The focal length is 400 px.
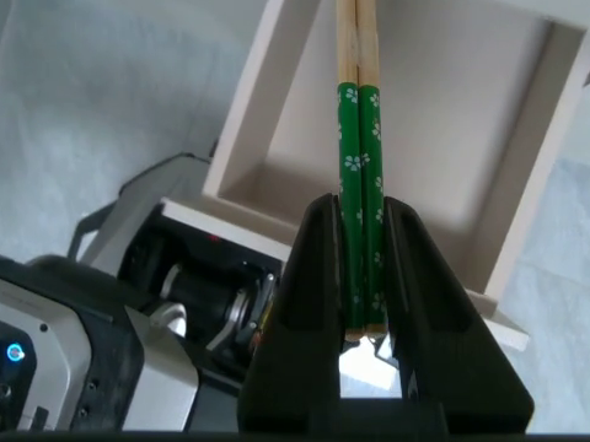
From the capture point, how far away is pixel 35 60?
1078 millimetres

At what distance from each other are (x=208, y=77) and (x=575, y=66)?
78.9 centimetres

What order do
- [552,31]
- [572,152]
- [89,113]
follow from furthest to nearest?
[89,113]
[572,152]
[552,31]

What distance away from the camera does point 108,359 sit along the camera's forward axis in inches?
11.01

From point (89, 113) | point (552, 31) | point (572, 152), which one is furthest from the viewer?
point (89, 113)

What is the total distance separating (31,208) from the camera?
114.1 cm

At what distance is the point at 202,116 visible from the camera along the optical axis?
0.997 m

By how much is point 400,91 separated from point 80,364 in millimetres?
501

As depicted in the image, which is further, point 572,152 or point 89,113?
point 89,113

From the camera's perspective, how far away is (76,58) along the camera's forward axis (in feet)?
3.451

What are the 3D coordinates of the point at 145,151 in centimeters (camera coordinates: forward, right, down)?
(103.6, -37.1, -17.4)

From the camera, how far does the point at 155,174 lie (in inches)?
37.15

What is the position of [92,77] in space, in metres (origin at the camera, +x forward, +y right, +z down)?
(1.049, -0.505, -0.360)

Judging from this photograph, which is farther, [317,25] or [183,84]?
[183,84]

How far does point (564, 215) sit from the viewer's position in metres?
0.852

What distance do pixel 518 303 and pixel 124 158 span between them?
1013 mm

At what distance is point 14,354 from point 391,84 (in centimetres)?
52.0

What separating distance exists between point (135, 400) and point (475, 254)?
41.3 cm

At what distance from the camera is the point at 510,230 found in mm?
423

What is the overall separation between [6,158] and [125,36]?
1.546 ft

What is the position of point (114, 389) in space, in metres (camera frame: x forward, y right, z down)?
(0.278, -0.120, 0.113)

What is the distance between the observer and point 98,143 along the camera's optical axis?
106.2cm

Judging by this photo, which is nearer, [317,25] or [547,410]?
[317,25]
